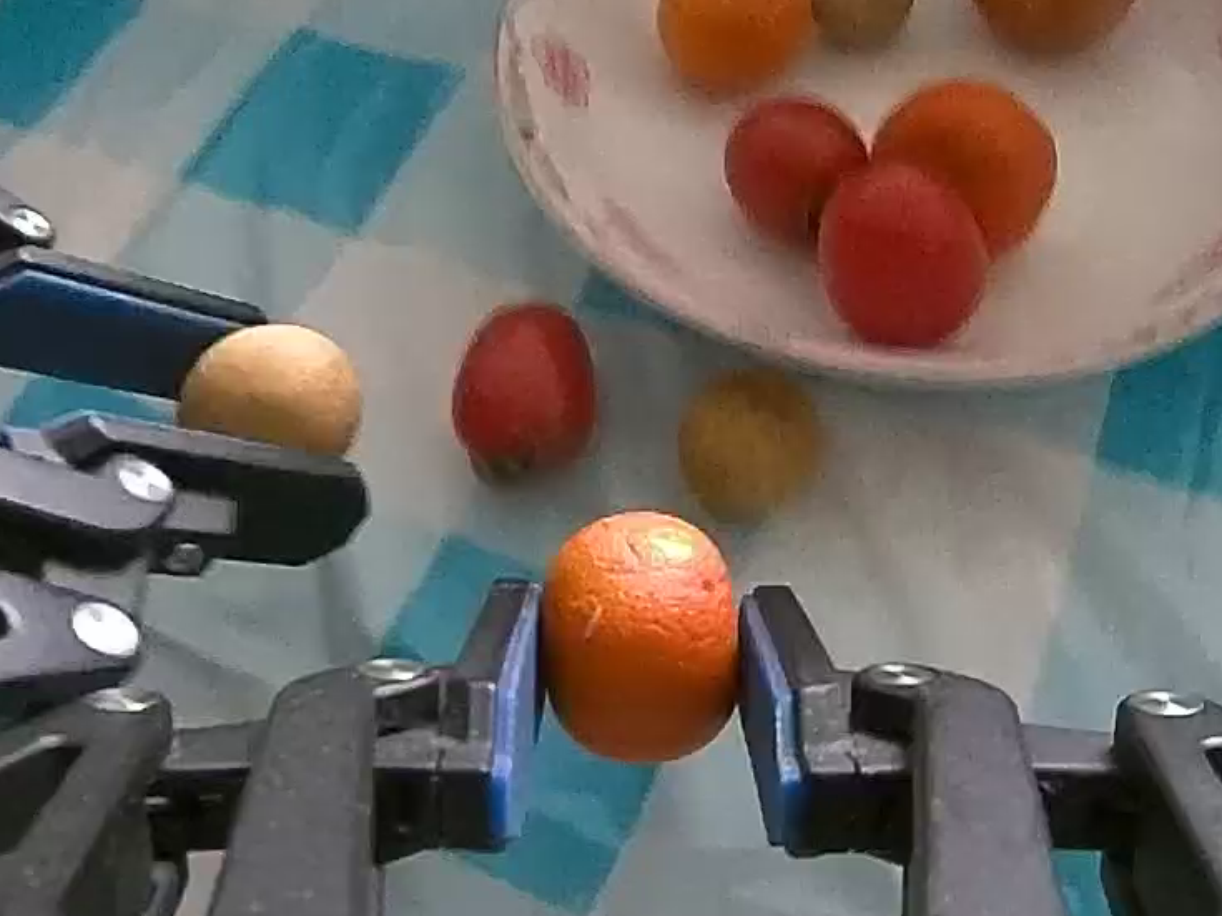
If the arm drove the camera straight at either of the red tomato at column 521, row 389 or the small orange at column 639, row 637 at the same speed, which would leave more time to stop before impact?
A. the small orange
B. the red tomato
B. the red tomato
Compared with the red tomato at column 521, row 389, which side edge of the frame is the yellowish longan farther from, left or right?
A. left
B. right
A. left
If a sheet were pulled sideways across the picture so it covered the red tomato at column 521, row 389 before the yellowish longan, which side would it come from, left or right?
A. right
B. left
B. left
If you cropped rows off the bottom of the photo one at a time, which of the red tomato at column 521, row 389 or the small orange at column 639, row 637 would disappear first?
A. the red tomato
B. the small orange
B. the small orange
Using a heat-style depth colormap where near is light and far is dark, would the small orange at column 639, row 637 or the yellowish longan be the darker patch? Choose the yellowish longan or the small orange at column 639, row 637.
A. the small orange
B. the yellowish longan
B. the yellowish longan
